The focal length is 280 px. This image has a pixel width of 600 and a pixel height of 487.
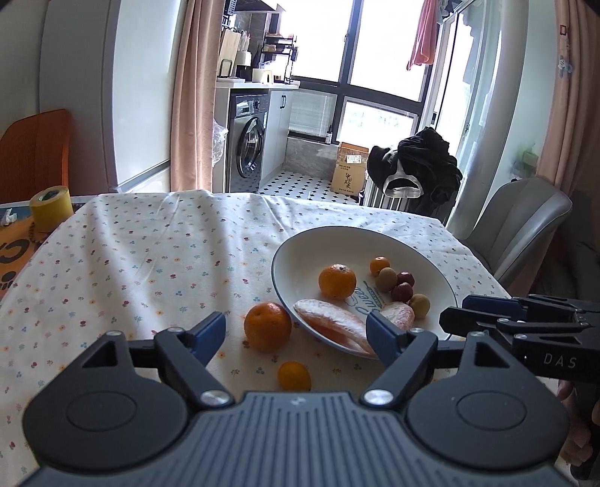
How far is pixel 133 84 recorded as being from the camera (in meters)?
0.697

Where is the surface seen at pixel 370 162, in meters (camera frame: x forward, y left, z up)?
(1.178, -0.331, 0.394)

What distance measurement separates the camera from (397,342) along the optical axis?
0.105 metres

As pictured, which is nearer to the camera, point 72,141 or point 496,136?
point 72,141

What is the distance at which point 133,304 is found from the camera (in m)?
0.232

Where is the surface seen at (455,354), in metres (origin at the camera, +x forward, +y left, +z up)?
(0.082, -0.056, -0.037)

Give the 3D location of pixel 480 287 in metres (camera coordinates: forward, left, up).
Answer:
(0.363, -0.286, -0.058)

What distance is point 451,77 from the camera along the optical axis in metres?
1.578

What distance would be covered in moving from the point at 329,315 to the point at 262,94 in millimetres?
1921

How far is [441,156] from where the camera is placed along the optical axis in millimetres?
1074

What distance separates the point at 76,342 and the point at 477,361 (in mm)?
295

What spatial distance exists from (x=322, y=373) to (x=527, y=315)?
0.180 m

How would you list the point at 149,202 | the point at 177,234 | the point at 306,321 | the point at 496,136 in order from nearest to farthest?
the point at 306,321
the point at 177,234
the point at 149,202
the point at 496,136

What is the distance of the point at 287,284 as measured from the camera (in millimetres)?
278

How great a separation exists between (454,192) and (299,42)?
2.269 meters

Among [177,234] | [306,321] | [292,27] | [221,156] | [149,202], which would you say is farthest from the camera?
[292,27]

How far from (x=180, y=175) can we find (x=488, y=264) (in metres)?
1.416

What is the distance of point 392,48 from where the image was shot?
200.0 cm

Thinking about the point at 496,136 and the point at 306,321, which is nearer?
the point at 306,321

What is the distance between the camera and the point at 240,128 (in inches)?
62.49

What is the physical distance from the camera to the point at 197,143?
112.5 cm

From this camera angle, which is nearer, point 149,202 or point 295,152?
point 149,202

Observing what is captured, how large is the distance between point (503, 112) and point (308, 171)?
214.0 cm
